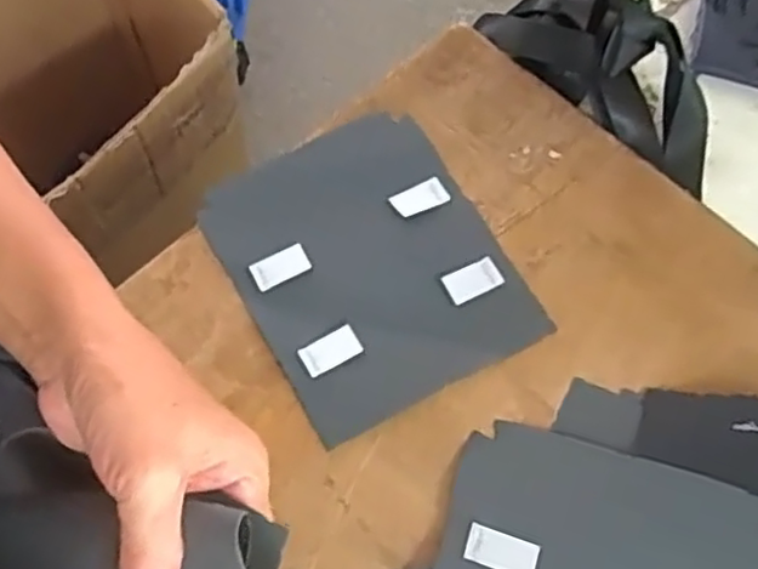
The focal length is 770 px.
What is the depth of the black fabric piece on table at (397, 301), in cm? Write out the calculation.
Edges: (300, 145), (441, 390)
Actual size ≈ 18.0 cm
Apparent size = sqrt((441 - 300)^2 + (390 - 145)^2) = 283 px
Distance = focal length * actual size / apparent size = 770 * 18.0 / 283 = 49.0 cm
